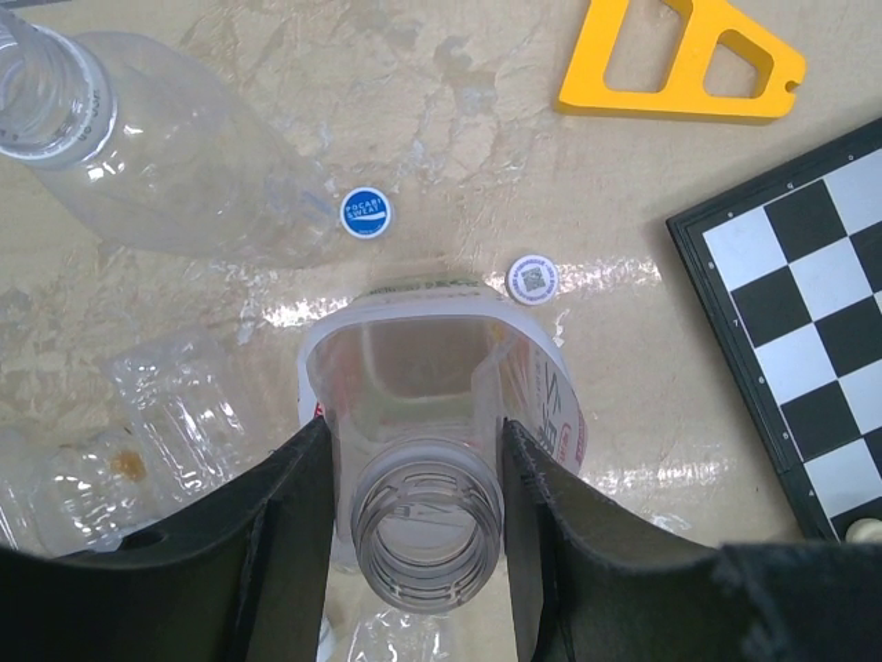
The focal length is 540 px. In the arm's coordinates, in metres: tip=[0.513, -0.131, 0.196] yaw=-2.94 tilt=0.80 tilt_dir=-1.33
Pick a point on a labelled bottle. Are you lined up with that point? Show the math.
Labelled bottle: at (414, 366)
Where the gripper would land if lowered straight down: (420, 424)
Gap right in the picture ≈ -0.003 m
Gap up in the picture ≈ 0.015 m
Picture right, in the arm's axes = (cos(yaw), sin(yaw)) = (cos(-2.94), sin(-2.94)) = (-0.980, -0.200)
Picture up, in the arm's axes = (-sin(yaw), cos(yaw)) = (0.200, -0.980)
Move = gap right · picture right + gap up · picture up = -0.003 · (-0.980, -0.200) + 0.015 · (0.200, -0.980) = (0.006, -0.014) m
Target = tip + move = (0.513, -0.131) + (0.006, -0.014) = (0.519, -0.145) m
Distance to move = √(0.006² + (-0.014)²) = 0.015 m
Lined up (within 0.02 m)? 0.015 < 0.02, so yes
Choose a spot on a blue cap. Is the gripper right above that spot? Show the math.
Blue cap: at (365, 213)
Where the gripper would land if lowered straight down: (420, 424)
Gap right in the picture ≈ -0.043 m
Gap up in the picture ≈ 0.087 m
Picture right, in the arm's axes = (cos(yaw), sin(yaw)) = (cos(-2.94), sin(-2.94)) = (-0.980, -0.200)
Picture up, in the arm's axes = (-sin(yaw), cos(yaw)) = (0.200, -0.980)
Move = gap right · picture right + gap up · picture up = -0.043 · (-0.980, -0.200) + 0.087 · (0.200, -0.980) = (0.060, -0.077) m
Target = tip + move = (0.513, -0.131) + (0.060, -0.077) = (0.573, -0.208) m
Distance to move = √(0.060² + (-0.077)²) = 0.098 m
Lined up (within 0.02 m)? 0.098 ≥ 0.02, so no
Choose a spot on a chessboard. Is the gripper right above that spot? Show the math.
Chessboard: at (813, 345)
Where the gripper would land if lowered straight down: (420, 424)
Gap right in the picture ≈ 0.208 m
Gap up in the picture ≈ 0.014 m
Picture right, in the arm's axes = (cos(yaw), sin(yaw)) = (cos(-2.94), sin(-2.94)) = (-0.980, -0.200)
Picture up, in the arm's axes = (-sin(yaw), cos(yaw)) = (0.200, -0.980)
Move = gap right · picture right + gap up · picture up = 0.208 · (-0.980, -0.200) + 0.014 · (0.200, -0.980) = (-0.201, -0.055) m
Target = tip + move = (0.513, -0.131) + (-0.201, -0.055) = (0.312, -0.186) m
Distance to move = √((-0.201)² + (-0.055)²) = 0.208 m
Lined up (within 0.02 m)? 0.208 ≥ 0.02, so no
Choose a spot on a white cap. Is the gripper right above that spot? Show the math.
White cap: at (531, 276)
Where the gripper would land if lowered straight down: (420, 424)
Gap right in the picture ≈ 0.050 m
Gap up in the picture ≈ 0.052 m
Picture right, in the arm's axes = (cos(yaw), sin(yaw)) = (cos(-2.94), sin(-2.94)) = (-0.980, -0.200)
Picture up, in the arm's axes = (-sin(yaw), cos(yaw)) = (0.200, -0.980)
Move = gap right · picture right + gap up · picture up = 0.050 · (-0.980, -0.200) + 0.052 · (0.200, -0.980) = (-0.039, -0.061) m
Target = tip + move = (0.513, -0.131) + (-0.039, -0.061) = (0.474, -0.192) m
Distance to move = √((-0.039)² + (-0.061)²) = 0.072 m
Lined up (within 0.02 m)? 0.072 ≥ 0.02, so no
